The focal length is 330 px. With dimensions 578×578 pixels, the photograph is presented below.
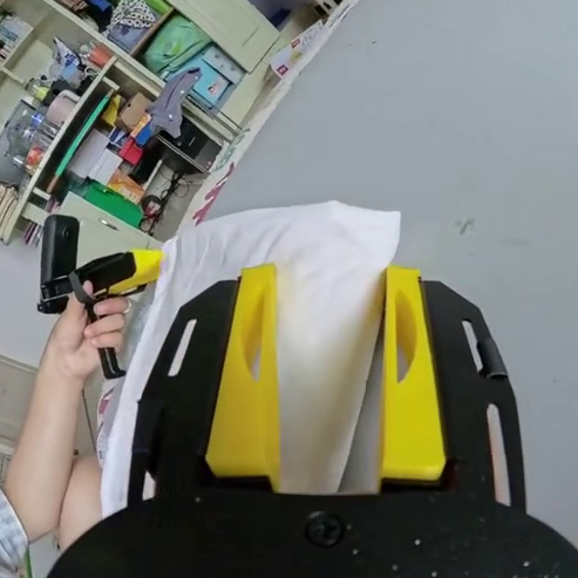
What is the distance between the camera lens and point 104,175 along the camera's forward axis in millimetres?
2070

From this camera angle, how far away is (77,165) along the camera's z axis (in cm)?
193.6

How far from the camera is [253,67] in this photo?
2068 millimetres

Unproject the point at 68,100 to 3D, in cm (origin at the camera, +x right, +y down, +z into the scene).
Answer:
(-144.4, -116.9, 164.8)

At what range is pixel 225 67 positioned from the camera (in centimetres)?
207.2

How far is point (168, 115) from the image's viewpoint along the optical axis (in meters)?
1.439

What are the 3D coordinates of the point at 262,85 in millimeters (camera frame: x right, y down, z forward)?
(-228, -1482, 2140)

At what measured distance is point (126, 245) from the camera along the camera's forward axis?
206.3 centimetres

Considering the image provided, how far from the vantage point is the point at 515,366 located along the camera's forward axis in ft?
0.361

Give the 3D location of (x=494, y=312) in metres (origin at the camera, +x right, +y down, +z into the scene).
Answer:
(0.089, 0.011, 0.126)

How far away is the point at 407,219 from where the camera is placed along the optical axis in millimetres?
179

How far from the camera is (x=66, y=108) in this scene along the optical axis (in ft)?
5.392
